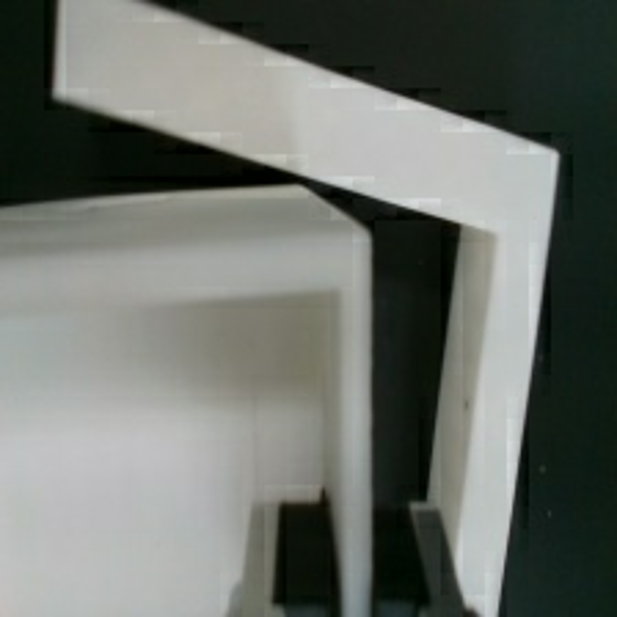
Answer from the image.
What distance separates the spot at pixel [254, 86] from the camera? 141 mm
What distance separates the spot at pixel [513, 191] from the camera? 156 mm
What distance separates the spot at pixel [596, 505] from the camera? 206 mm
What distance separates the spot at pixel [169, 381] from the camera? 137 mm
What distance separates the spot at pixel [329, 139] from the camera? 146 mm
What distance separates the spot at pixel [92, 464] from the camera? 137 mm
